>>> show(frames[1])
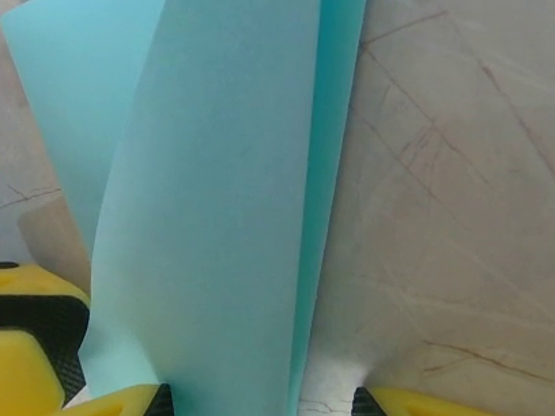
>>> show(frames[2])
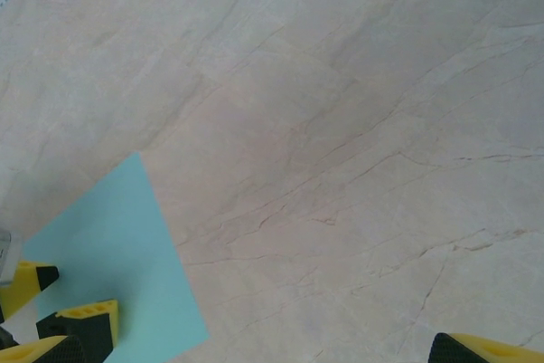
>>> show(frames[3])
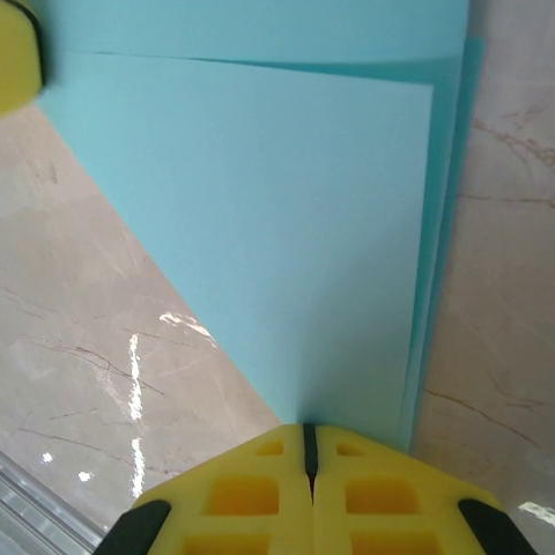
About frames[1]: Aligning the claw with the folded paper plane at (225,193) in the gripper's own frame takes 0.7 centimetres to the left and 3.7 centimetres up.
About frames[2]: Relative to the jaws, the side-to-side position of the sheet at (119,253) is 12.6 centimetres to the left.
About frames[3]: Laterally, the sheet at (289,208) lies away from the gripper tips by 0.4 centimetres to the left.
